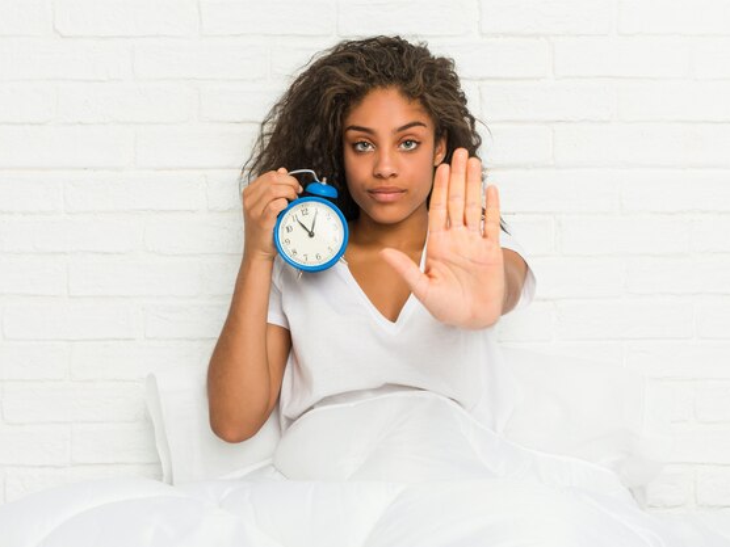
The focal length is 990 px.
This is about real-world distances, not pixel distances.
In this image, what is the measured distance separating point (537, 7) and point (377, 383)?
2.66 ft

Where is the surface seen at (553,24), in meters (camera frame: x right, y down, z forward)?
(0.37, -0.49, 1.95)

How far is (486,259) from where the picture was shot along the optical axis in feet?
4.93

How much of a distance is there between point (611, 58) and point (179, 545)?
4.26 ft

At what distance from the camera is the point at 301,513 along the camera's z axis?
1.28m

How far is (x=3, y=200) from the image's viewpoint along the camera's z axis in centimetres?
198

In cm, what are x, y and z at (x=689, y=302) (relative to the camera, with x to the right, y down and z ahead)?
(66, 6, 201)

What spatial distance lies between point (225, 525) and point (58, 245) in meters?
0.96

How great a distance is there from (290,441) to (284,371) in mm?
146

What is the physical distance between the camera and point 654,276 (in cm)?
200

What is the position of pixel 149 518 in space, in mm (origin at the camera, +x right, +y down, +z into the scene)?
(-264, 300, 1216)

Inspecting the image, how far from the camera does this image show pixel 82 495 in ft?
4.21

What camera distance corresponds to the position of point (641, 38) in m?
1.96

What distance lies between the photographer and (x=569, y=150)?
1970 mm

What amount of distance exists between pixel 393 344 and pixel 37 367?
76 centimetres

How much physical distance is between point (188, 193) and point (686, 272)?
101 centimetres

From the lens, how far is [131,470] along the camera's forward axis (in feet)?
6.63

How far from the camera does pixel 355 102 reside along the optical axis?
1.77 meters
